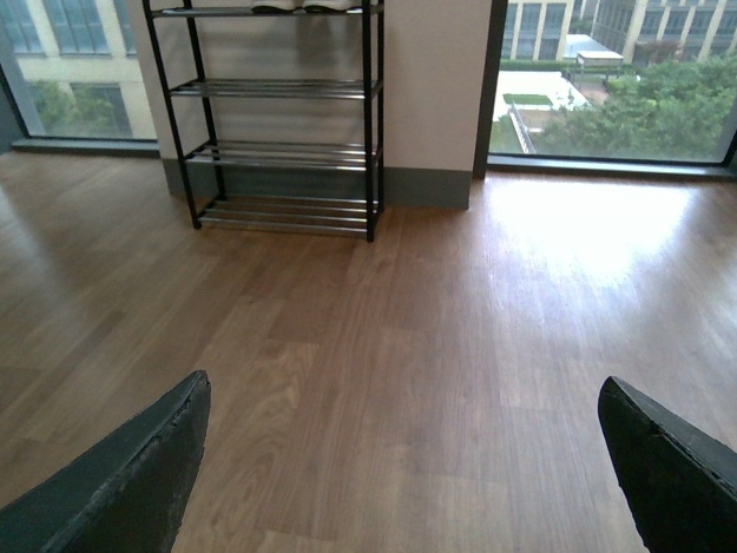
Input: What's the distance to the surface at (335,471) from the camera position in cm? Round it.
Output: about 66 centimetres
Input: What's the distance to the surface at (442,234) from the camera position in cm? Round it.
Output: about 125 centimetres
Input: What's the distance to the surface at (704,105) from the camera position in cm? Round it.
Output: about 142 centimetres
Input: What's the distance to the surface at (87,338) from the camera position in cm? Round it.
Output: about 91 centimetres
